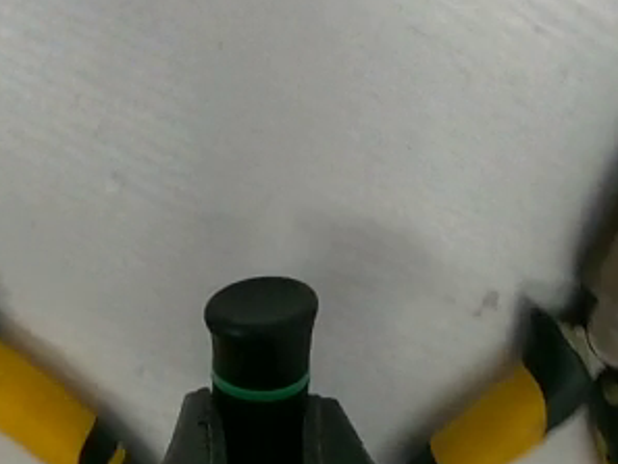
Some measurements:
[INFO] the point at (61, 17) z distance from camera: 0.14 m
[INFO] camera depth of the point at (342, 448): 0.11 m
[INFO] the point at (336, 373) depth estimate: 0.17 m
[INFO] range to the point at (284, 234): 0.16 m
